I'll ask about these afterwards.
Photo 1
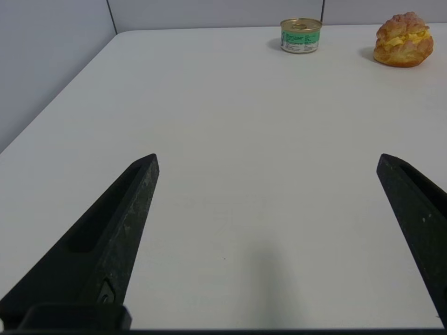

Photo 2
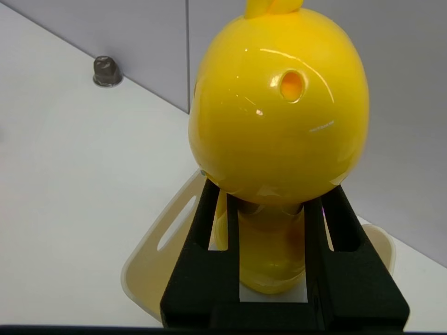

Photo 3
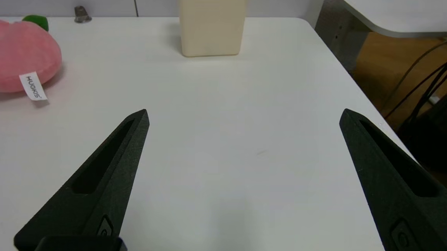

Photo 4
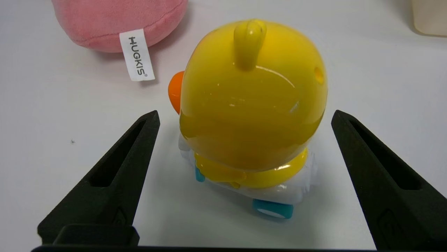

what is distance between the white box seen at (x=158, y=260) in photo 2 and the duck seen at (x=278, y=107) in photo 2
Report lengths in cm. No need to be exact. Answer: About 12cm
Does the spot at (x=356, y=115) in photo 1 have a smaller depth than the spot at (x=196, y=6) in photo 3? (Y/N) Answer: Y
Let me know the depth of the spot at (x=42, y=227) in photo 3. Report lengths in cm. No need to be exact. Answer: About 6cm
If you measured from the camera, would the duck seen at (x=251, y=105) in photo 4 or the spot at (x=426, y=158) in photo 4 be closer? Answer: The duck seen at (x=251, y=105) in photo 4
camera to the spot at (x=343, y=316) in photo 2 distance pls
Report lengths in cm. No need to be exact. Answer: About 6cm
